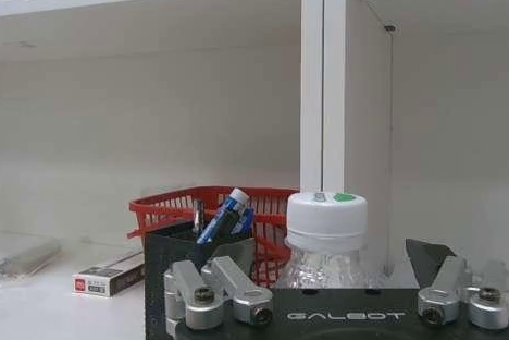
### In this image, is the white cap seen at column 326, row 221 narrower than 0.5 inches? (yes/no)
No

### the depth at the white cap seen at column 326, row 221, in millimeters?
Approximately 160 millimeters.

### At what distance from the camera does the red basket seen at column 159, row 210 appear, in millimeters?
Roughly 474 millimeters from the viewpoint.

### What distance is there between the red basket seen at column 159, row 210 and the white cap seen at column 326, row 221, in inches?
Close to 14.2 inches.

